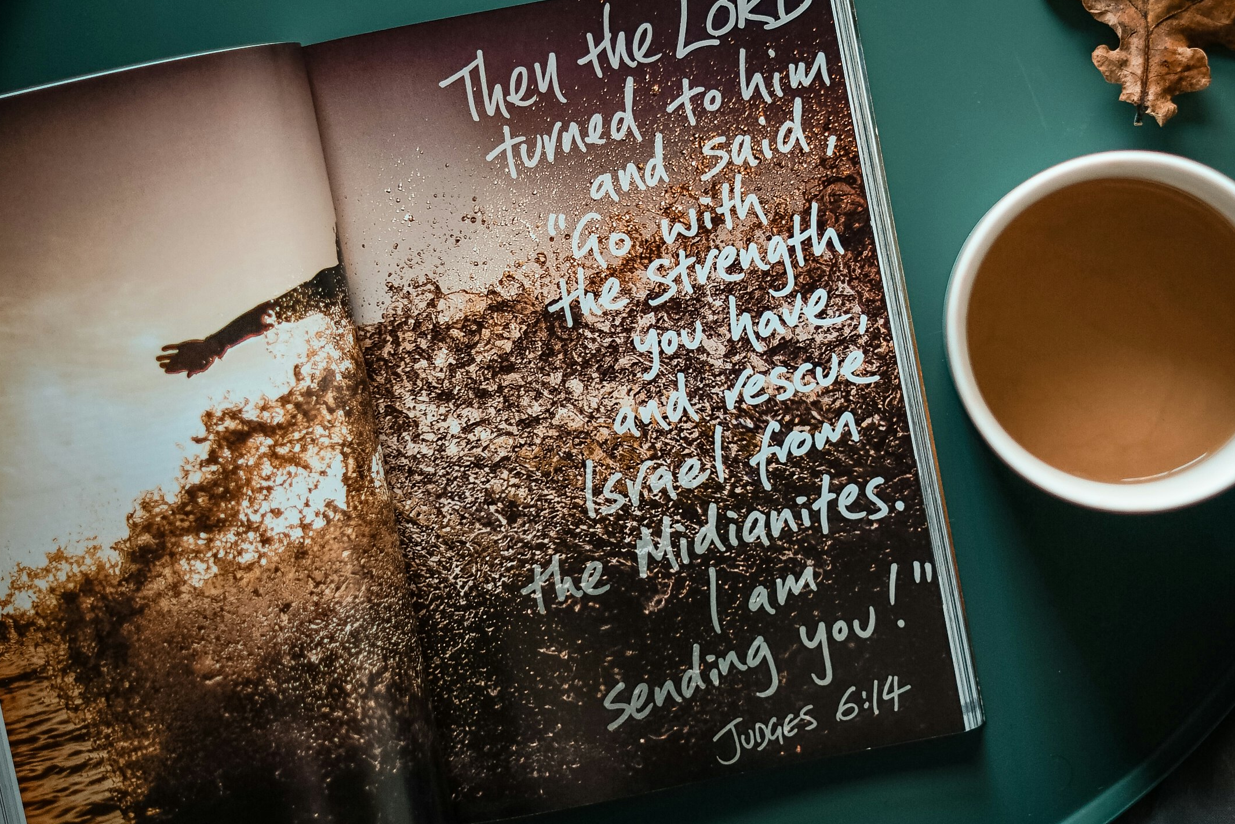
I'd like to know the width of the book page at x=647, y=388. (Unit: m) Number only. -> 0.134
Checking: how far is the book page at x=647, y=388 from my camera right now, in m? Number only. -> 0.461
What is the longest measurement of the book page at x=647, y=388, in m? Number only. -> 0.200
